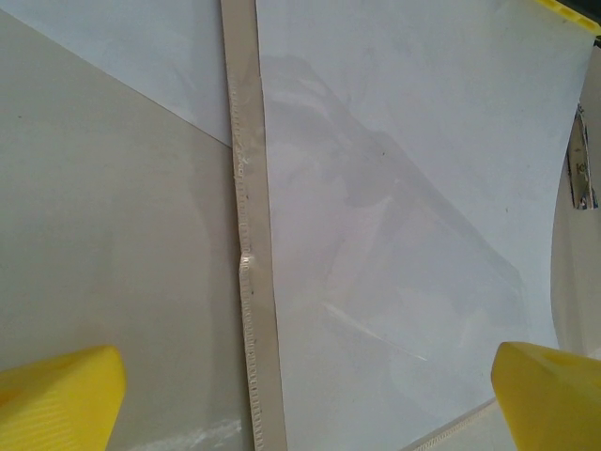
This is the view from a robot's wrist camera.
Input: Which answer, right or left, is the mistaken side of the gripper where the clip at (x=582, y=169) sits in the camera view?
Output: left
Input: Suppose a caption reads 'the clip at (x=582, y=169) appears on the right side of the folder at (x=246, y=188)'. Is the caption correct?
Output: yes
